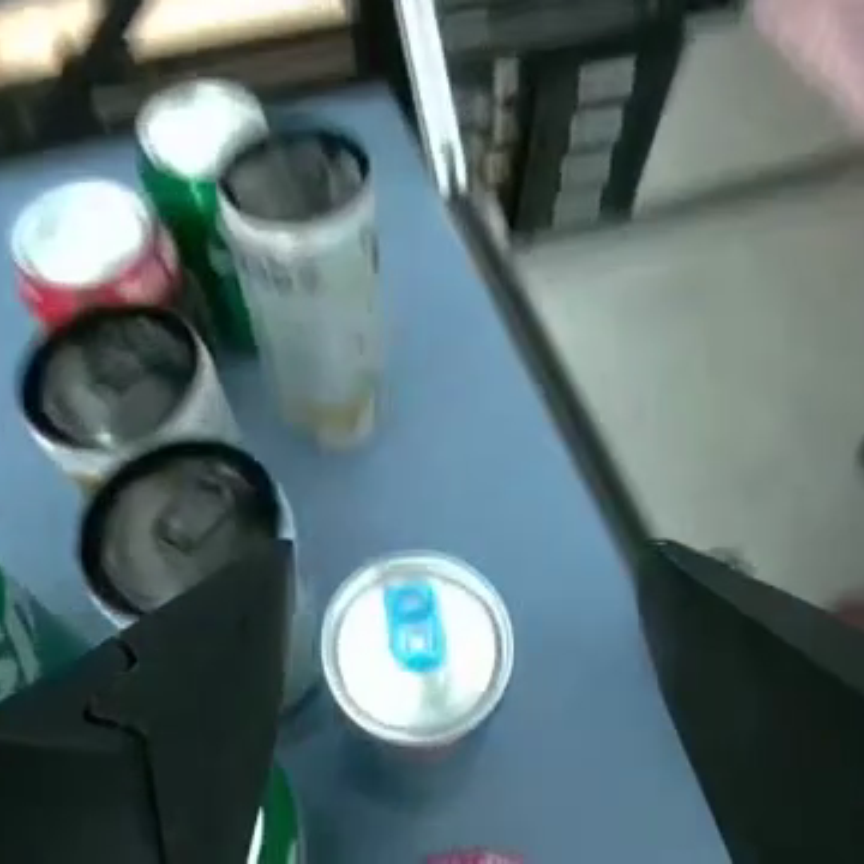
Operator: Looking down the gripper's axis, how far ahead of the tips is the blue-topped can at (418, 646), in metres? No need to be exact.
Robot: approx. 0.08 m
